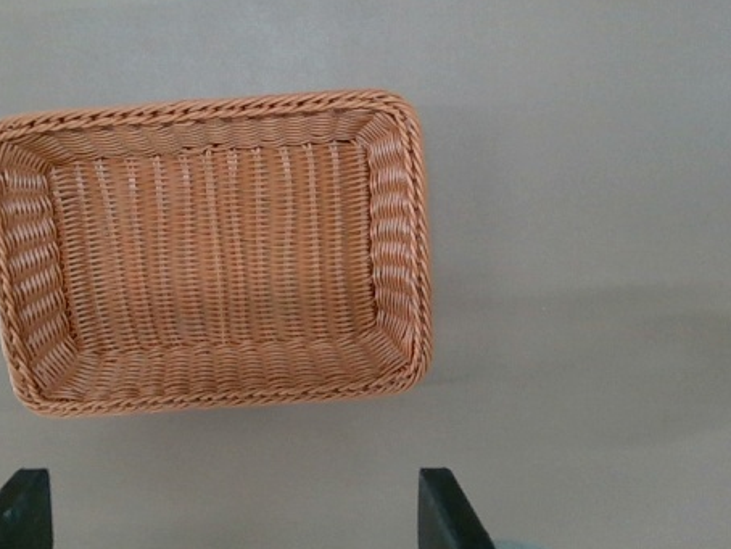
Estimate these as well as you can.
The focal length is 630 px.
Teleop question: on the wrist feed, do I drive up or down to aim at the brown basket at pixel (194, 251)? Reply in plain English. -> Up, in its own frame.
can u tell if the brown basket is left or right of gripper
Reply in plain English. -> Left, that's it.
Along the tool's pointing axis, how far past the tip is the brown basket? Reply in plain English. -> Roughly 38.5 cm.
